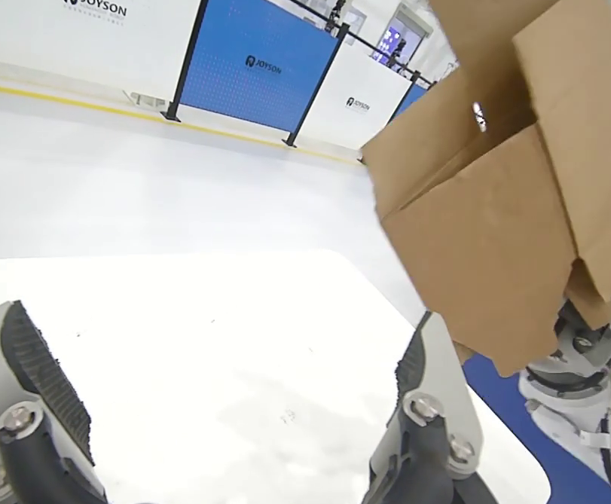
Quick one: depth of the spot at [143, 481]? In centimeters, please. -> Depth: 28 cm.
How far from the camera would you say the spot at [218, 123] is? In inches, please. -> About 138 in.
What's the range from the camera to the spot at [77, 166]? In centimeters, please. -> It's roughly 184 cm from the lens.
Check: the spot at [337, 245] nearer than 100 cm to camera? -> Nope
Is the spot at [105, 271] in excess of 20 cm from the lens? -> Yep
